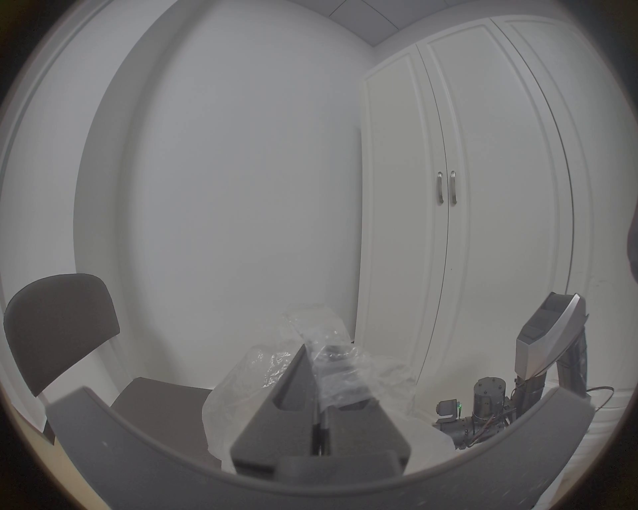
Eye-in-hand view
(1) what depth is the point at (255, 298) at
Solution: Maybe 0.762 m.
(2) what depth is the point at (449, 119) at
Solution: Maybe 0.395 m.
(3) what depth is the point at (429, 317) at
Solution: Maybe 0.539 m.
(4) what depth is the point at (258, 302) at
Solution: Maybe 0.771 m.
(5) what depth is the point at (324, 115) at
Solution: Maybe 0.809 m.
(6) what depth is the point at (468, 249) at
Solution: Maybe 0.426 m.
